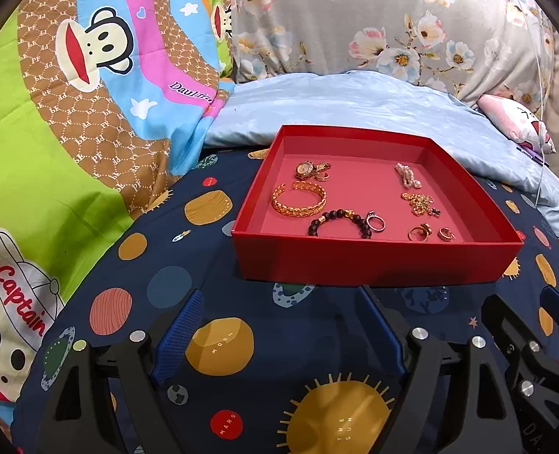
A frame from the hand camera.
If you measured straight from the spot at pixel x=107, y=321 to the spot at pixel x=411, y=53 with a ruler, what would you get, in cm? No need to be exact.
128 cm

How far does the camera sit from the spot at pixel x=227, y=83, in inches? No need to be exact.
25 in

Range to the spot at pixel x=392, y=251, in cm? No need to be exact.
13 cm

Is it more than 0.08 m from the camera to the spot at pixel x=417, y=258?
yes

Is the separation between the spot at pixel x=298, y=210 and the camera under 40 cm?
yes

